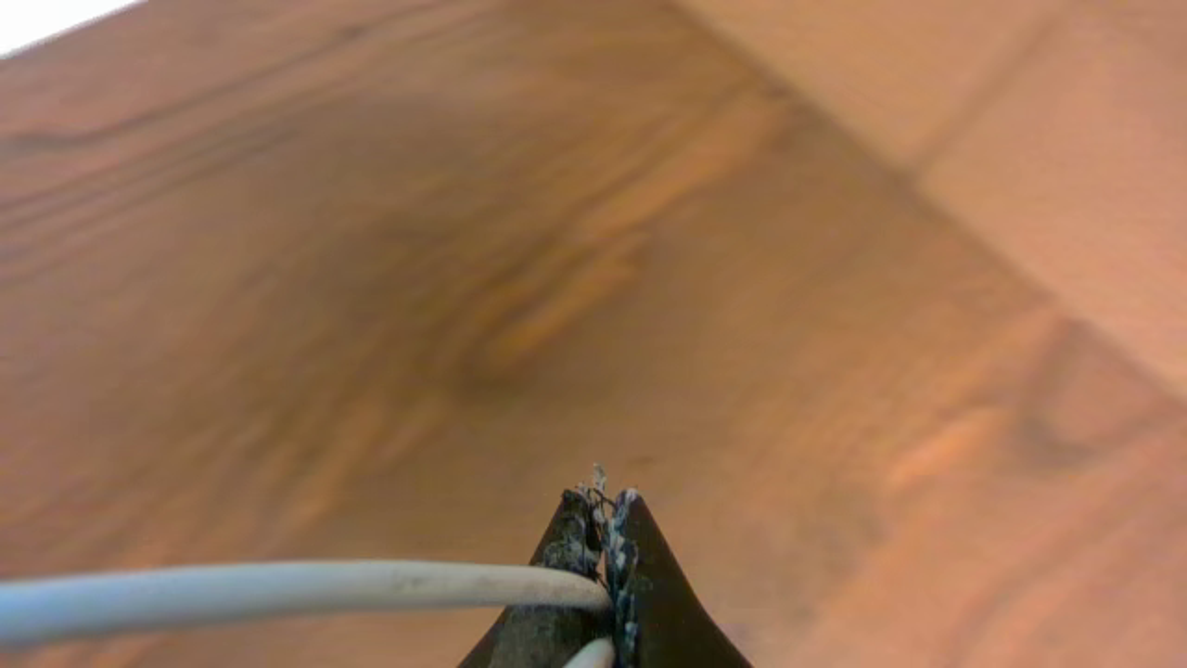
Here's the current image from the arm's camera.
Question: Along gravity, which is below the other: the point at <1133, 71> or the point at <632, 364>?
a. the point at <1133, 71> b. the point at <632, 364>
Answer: b

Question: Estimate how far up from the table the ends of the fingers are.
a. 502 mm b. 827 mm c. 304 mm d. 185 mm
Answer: d

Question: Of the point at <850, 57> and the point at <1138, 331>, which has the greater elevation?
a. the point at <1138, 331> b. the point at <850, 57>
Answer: b

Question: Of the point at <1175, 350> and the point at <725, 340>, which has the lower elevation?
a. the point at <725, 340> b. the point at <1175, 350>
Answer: a

